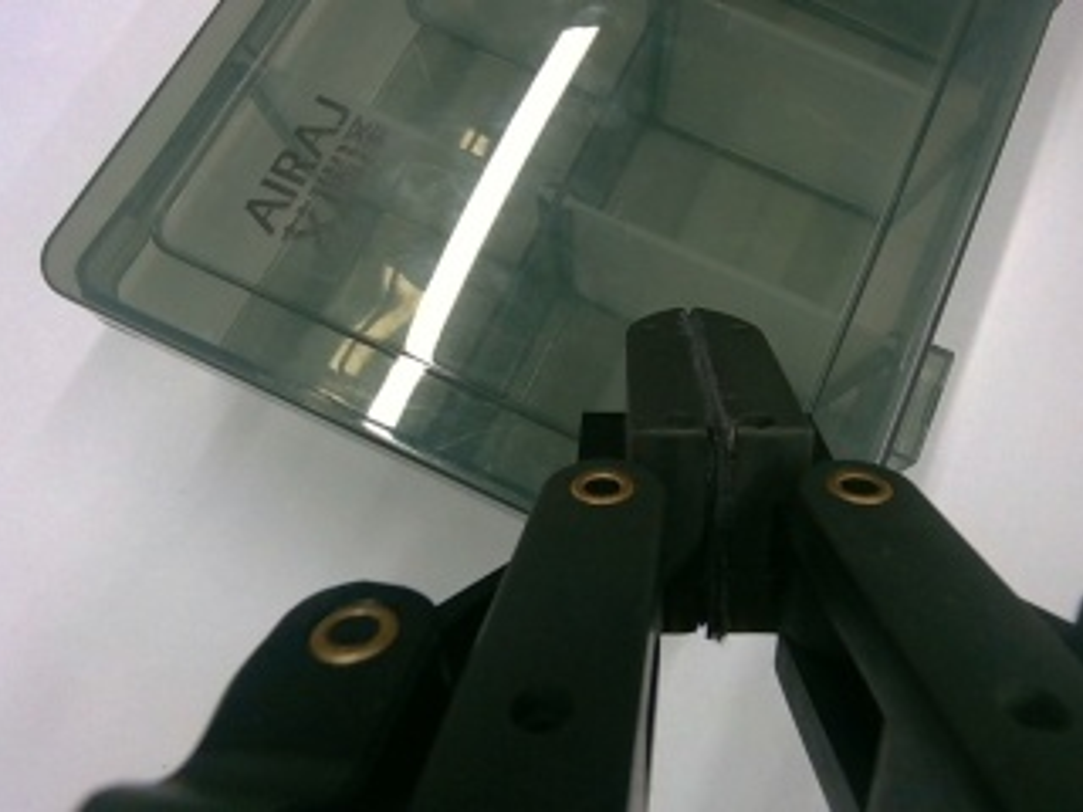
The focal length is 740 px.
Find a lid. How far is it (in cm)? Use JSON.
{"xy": [709, 143], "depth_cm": 17.6}
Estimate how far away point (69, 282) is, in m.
0.116
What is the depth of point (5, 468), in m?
0.151
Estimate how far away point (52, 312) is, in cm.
16.0
